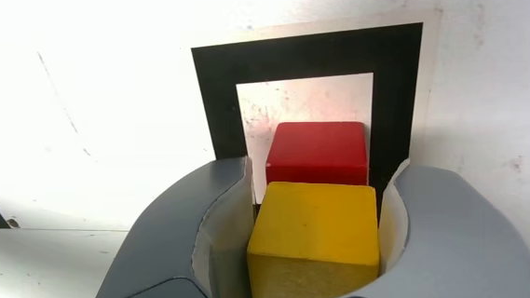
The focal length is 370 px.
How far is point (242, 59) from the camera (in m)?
0.163
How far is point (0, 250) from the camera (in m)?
0.284
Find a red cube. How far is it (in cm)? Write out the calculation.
Position in the image: (311, 152)
Edge pixels: (269, 153), (366, 153)
Apparent span = 366 - 269 = 97 px
Physical span ≈ 4.0 cm
Depth = focal length * physical span / apparent span = 370 * 4.0 / 97 = 15.3 cm
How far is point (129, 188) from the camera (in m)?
0.221
